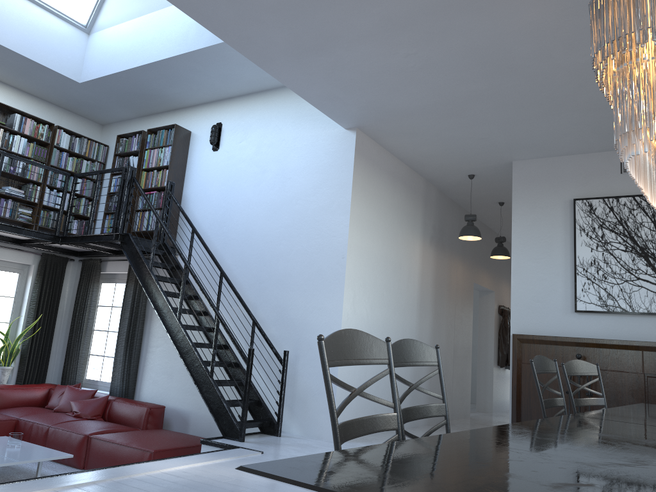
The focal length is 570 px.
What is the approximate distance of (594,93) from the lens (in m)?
5.09

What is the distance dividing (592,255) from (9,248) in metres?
7.23

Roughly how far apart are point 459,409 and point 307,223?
4.29 metres

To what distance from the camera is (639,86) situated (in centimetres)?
209

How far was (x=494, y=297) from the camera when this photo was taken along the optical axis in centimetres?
1059

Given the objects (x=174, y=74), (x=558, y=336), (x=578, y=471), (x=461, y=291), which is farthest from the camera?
(x=461, y=291)

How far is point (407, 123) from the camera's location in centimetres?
608

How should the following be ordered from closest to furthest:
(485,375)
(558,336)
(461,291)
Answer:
(558,336)
(461,291)
(485,375)

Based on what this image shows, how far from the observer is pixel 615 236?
20.1ft

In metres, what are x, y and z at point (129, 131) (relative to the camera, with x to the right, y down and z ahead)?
(-2.98, -1.38, 8.51)

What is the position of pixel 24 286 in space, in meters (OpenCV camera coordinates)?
(-4.21, 0.88, 7.86)

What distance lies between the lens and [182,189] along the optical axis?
7570 millimetres

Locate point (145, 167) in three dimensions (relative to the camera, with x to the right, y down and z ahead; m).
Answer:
(-2.46, -0.75, 7.67)

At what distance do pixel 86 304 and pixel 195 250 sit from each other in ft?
7.39

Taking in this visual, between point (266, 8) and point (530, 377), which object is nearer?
point (266, 8)

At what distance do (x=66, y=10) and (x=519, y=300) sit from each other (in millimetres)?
6635

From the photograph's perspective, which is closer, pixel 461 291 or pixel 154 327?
pixel 154 327

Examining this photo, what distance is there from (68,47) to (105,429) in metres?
4.74

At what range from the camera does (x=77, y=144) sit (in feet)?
27.0

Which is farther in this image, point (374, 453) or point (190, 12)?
point (190, 12)

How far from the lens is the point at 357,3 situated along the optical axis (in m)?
4.06

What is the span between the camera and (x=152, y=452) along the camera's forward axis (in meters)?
5.36

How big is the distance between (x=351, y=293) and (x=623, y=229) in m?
3.01
